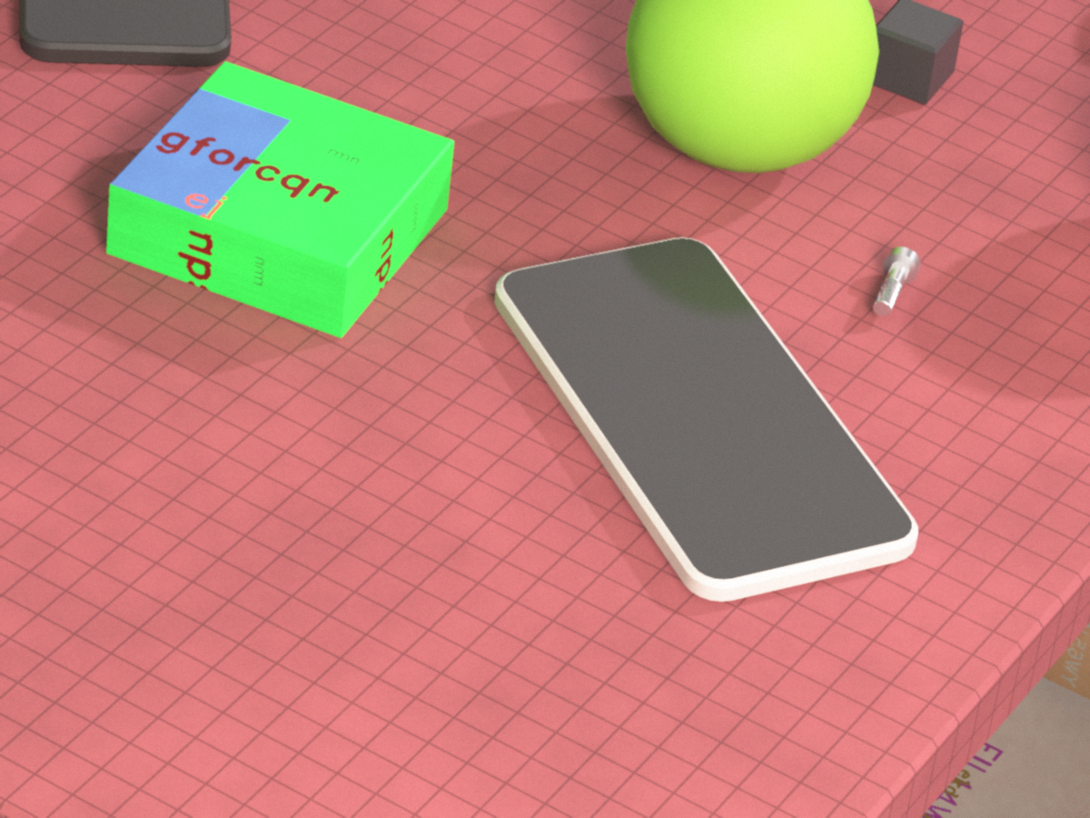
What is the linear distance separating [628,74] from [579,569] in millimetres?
251

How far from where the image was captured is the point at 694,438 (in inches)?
52.67

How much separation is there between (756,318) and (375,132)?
0.437ft

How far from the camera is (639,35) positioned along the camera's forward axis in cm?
143.1

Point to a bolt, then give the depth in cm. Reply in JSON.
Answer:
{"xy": [897, 274], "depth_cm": 140.9}

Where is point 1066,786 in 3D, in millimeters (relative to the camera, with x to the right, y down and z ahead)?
(293, 212, 2534)

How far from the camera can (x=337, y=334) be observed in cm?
137.0

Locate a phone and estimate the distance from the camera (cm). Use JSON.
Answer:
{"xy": [705, 419], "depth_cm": 134.5}

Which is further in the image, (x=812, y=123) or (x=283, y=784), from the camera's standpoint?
(x=812, y=123)

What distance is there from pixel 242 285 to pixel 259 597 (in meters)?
0.134

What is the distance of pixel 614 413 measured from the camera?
1343mm

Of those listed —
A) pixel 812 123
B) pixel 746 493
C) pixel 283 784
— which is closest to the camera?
pixel 283 784

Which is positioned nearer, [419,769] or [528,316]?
[419,769]

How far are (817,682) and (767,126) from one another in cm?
22.0

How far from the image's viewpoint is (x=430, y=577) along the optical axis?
4.234ft

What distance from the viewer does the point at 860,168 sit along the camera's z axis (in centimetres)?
146.6

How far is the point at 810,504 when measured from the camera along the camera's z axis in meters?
1.319

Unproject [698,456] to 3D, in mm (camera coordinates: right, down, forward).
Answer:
(45, 14, 1331)

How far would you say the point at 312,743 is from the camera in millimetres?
1233
